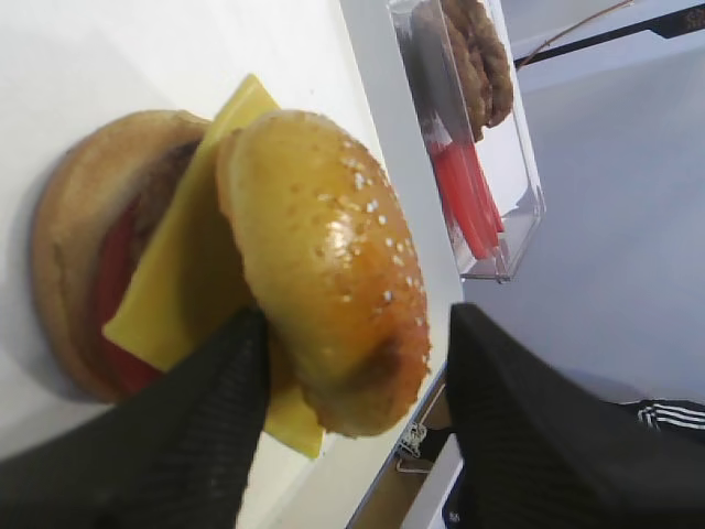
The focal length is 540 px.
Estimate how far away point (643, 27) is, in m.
0.88
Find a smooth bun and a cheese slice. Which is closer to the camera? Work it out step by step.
Smooth bun: pixel (324, 239), depth: about 10.7 cm
Cheese slice: pixel (187, 287), depth: about 13.4 cm
Depths: 10.7 < 13.4
Closer to the camera: smooth bun
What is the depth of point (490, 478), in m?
0.09
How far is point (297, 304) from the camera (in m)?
0.11
